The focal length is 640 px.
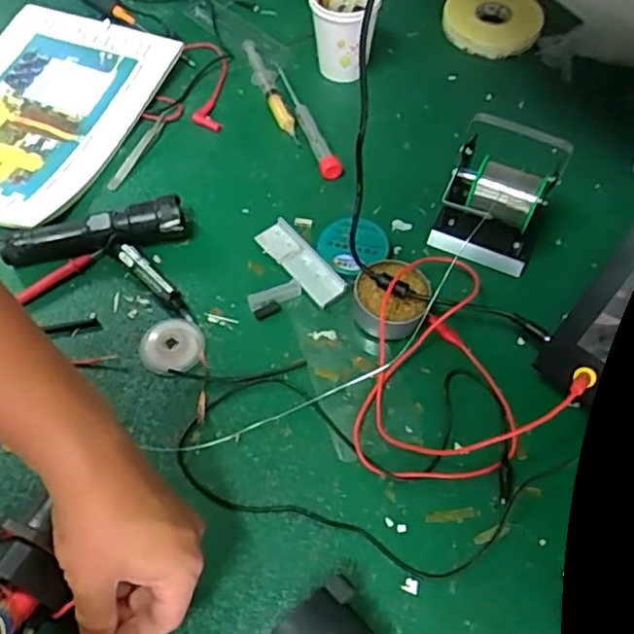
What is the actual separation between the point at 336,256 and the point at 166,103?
0.28 m

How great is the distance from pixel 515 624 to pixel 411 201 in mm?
383

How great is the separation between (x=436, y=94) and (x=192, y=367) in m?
0.42

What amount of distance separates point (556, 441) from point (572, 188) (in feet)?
0.85

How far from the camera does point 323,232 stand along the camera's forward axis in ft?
1.93

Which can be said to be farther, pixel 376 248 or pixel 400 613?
pixel 376 248

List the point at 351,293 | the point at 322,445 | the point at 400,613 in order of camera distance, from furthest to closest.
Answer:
the point at 351,293, the point at 322,445, the point at 400,613

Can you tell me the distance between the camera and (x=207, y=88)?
718 millimetres

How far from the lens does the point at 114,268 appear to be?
23.11 inches

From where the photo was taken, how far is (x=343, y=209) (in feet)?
2.03

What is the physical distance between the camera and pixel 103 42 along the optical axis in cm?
73.6

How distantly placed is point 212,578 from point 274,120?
18.20 inches

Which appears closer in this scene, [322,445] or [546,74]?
[322,445]

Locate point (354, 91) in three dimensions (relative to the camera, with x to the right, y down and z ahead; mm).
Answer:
(42, -250, 710)

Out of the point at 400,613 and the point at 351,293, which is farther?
the point at 351,293

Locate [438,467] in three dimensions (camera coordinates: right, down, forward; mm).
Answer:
(92, 114, 485)

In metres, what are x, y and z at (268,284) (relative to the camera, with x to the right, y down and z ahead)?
(-0.044, -0.029, 0.578)

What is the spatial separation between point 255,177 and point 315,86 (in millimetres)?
172

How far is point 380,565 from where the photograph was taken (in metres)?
0.45

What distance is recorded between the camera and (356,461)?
1.610 ft

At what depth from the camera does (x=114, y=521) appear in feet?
1.11

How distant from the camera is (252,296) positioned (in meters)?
0.56

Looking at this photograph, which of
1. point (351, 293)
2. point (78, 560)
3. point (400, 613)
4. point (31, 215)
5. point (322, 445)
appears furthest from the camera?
point (31, 215)
